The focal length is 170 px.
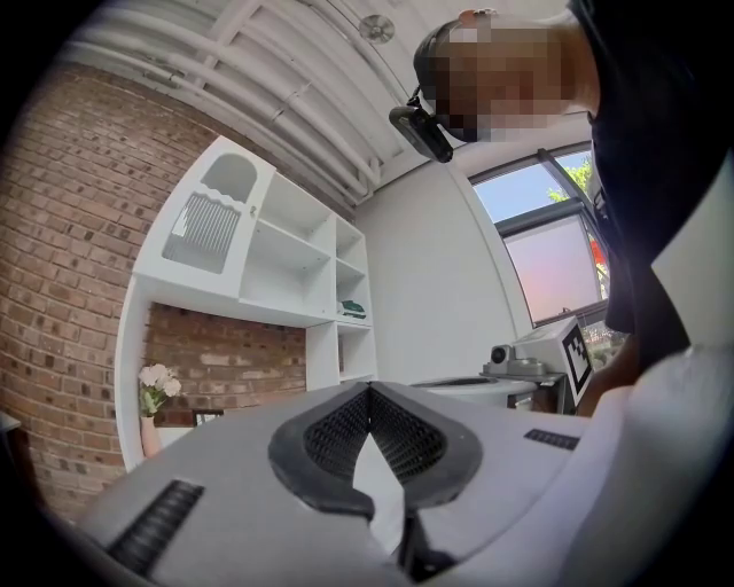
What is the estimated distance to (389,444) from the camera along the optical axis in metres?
0.082

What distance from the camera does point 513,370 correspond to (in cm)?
13.1

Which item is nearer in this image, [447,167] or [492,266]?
[492,266]

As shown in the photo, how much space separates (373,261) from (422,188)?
33.22 inches

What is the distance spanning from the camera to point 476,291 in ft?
3.174

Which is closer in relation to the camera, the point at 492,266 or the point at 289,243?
the point at 289,243

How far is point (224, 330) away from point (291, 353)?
1.212 ft

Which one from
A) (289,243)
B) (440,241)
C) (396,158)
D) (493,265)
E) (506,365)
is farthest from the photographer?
(396,158)

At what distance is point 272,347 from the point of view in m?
0.795

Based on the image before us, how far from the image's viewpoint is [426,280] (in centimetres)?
117.4

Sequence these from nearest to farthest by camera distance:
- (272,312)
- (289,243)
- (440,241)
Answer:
(272,312), (289,243), (440,241)

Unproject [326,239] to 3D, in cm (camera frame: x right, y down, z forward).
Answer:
(-24.6, -31.1, 96.3)

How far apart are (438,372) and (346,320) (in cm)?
64.0

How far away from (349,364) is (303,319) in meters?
0.473

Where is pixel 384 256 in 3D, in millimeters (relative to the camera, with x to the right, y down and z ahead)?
(137, -310, 1449)

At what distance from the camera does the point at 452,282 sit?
106.7cm

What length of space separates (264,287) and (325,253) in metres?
0.347

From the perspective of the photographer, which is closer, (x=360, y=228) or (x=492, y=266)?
(x=492, y=266)

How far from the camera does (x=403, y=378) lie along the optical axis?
1.054 meters

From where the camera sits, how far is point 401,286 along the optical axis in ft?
4.165

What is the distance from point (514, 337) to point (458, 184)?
124.2 centimetres

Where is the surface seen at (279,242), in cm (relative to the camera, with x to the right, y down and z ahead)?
(-40.7, -22.9, 72.1)

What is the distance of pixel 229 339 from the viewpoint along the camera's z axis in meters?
0.637
